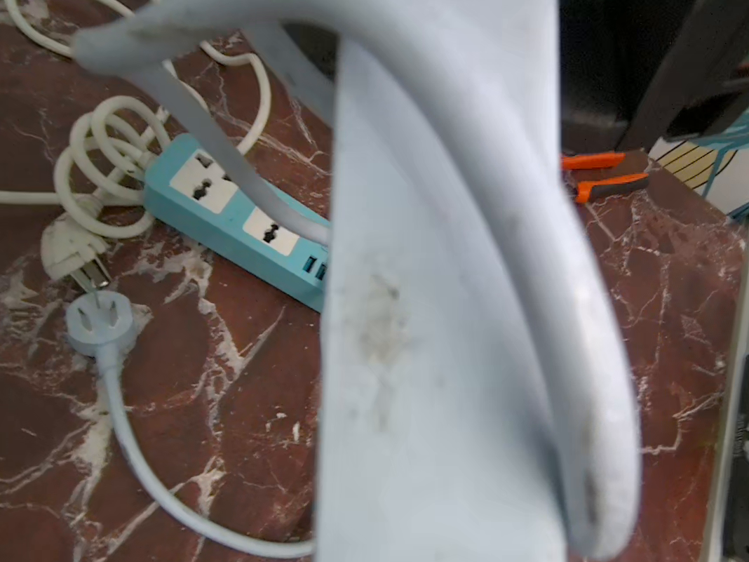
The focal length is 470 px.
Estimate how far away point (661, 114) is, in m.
0.09
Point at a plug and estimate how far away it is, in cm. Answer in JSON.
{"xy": [100, 320], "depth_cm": 28.5}
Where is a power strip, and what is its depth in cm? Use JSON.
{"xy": [193, 197], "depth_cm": 30.7}
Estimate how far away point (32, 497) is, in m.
0.25
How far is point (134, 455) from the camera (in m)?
0.27
